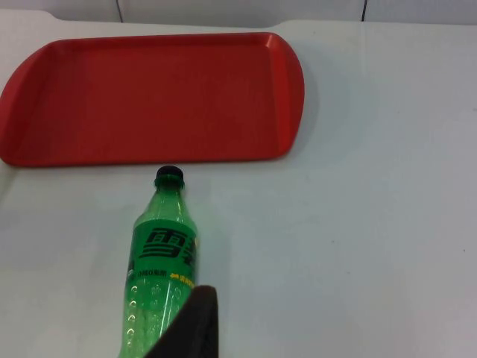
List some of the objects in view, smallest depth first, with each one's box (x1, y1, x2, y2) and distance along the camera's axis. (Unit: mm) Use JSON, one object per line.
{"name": "green plastic bottle", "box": [119, 166, 197, 358], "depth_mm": 372}
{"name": "red tray", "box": [0, 33, 304, 166], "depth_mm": 611}

